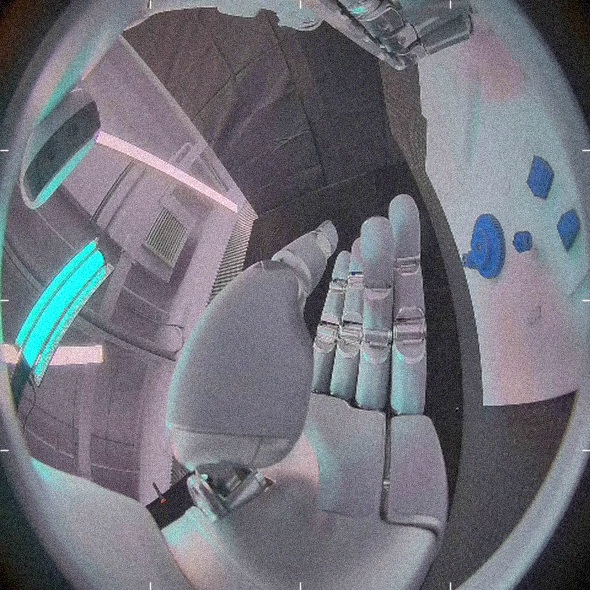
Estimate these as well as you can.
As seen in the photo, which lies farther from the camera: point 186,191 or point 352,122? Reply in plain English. Point 186,191 is the more distant one.
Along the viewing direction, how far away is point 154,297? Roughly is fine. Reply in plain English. Roughly 155 centimetres from the viewpoint.
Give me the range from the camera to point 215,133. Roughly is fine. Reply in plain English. I'd estimate 86 centimetres.
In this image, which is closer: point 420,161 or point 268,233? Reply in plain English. Should be point 420,161.
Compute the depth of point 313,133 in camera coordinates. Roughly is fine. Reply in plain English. About 82 centimetres from the camera.
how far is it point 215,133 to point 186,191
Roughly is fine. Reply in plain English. Close to 118 centimetres.
